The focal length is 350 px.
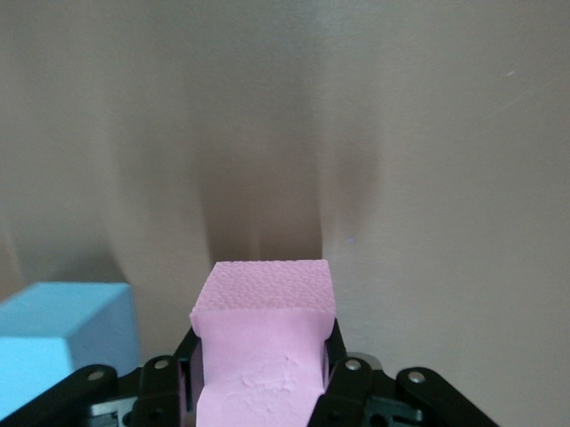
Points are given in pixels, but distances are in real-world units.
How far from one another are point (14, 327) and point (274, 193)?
0.14 metres

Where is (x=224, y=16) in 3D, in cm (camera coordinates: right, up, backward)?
(-3.2, 10.3, -17.5)

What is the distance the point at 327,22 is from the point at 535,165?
0.440ft

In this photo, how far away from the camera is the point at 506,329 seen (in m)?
0.21

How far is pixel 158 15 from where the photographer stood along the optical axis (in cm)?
17.6

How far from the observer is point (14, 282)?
215 millimetres

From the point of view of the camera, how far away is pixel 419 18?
17.1cm

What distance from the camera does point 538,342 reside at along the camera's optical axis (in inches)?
8.16

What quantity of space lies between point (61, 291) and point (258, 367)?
0.450 feet

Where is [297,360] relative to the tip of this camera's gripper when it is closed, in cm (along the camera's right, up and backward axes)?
(1.4, 0.4, 2.5)

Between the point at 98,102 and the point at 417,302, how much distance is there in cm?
21.4

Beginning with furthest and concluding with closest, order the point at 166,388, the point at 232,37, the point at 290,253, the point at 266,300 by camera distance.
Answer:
the point at 290,253 > the point at 232,37 > the point at 266,300 > the point at 166,388

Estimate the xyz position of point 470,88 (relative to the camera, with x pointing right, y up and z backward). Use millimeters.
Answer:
(95, 67, -177)

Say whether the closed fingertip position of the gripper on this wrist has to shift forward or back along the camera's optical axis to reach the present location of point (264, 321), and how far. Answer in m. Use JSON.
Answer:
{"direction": "back", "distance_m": 0.028}

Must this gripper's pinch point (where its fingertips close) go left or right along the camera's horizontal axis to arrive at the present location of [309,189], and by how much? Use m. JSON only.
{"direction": "right", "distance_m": 0.022}

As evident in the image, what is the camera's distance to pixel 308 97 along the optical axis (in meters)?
0.18

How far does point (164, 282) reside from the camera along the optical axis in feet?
0.69

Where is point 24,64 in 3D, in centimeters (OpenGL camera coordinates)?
(-14.2, 8.3, -18.5)

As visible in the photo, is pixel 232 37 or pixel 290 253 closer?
pixel 232 37

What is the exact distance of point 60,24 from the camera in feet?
0.59

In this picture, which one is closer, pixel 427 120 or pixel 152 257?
pixel 427 120

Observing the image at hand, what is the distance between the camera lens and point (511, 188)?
188mm

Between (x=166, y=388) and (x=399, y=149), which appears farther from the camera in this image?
(x=399, y=149)

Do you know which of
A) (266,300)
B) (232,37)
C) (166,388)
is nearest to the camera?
(166,388)

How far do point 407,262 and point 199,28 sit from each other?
6.73 inches

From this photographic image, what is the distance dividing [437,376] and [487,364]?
0.14 metres

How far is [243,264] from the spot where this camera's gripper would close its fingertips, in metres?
0.04
